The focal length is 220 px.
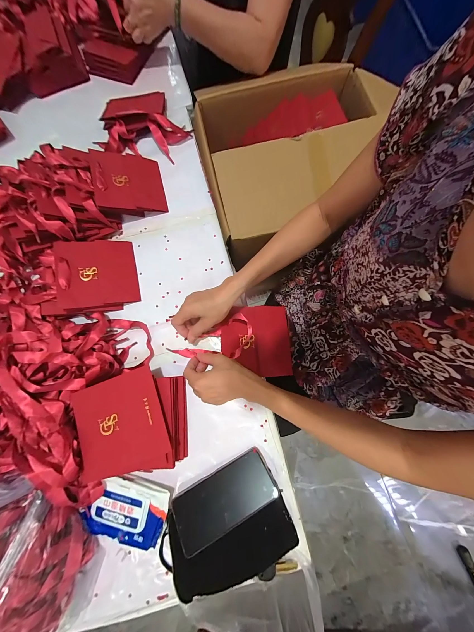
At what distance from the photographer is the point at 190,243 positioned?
0.48 m

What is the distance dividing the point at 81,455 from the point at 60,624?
22.6 cm

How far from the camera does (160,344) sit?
43.5cm

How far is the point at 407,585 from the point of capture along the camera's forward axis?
3.338 feet

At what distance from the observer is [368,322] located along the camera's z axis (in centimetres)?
29.3

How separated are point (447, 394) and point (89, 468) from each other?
50.2 cm

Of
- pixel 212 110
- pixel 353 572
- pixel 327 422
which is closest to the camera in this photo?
pixel 327 422

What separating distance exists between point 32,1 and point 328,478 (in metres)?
2.03

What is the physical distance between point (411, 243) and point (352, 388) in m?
0.30

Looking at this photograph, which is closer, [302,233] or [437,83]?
[437,83]

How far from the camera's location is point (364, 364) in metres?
0.41

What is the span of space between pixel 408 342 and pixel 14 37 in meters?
1.15

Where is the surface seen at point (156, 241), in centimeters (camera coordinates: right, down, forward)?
(-17.8, -16.4, 48.3)

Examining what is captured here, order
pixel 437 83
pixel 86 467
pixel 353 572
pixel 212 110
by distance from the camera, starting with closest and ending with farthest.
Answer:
1. pixel 437 83
2. pixel 86 467
3. pixel 212 110
4. pixel 353 572

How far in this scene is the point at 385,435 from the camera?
0.926 ft

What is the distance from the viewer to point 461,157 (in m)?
0.17

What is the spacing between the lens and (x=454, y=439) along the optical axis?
242 mm

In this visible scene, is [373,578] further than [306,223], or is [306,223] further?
[373,578]

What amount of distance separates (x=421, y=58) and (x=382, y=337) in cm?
197.6

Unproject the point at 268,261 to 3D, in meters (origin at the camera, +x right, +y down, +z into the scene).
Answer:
(0.054, -0.094, 0.375)

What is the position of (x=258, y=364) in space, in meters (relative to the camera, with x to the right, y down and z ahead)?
(0.042, 0.093, 0.418)

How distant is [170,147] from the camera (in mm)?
525
